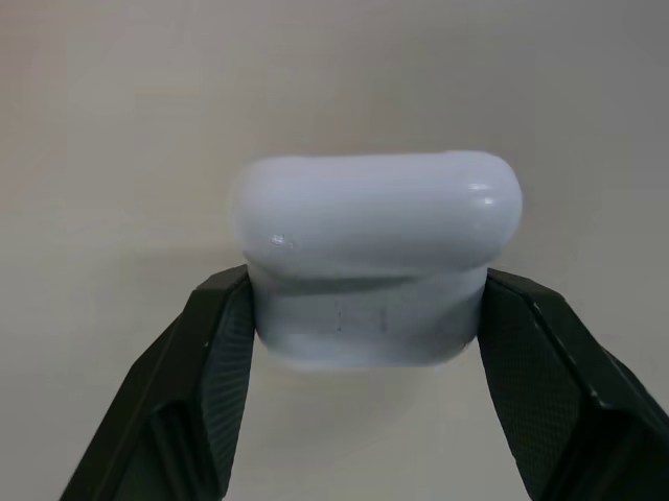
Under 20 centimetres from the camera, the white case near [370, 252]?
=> Yes.
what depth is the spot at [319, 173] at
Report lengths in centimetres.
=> 7.3 centimetres.
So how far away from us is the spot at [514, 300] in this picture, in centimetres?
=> 7.4 centimetres.
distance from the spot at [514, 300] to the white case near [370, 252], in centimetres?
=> 2.8 centimetres.
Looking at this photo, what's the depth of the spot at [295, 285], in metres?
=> 0.079 metres.
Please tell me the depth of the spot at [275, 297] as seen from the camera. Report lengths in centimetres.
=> 8.2 centimetres.
